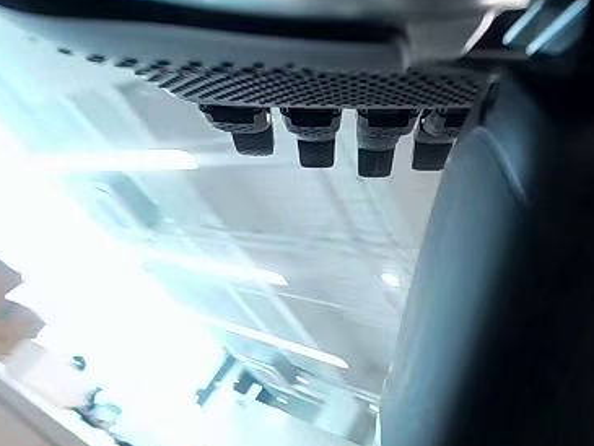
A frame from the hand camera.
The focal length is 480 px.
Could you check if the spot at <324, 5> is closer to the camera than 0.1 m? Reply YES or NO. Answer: YES.
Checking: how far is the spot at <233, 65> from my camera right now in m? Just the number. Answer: 0.065
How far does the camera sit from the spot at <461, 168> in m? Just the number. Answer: 0.052
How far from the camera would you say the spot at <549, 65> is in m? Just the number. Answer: 0.043
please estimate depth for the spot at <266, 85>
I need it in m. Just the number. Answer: 0.076
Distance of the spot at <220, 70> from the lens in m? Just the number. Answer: 0.069
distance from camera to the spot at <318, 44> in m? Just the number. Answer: 0.053
